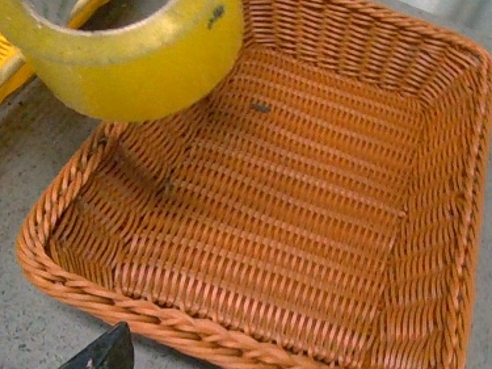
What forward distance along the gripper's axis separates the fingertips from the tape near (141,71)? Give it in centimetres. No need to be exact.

15 cm

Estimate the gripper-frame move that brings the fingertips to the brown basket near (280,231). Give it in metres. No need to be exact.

left 0.02 m; down 0.12 m; forward 0.23 m

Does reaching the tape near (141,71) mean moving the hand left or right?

left

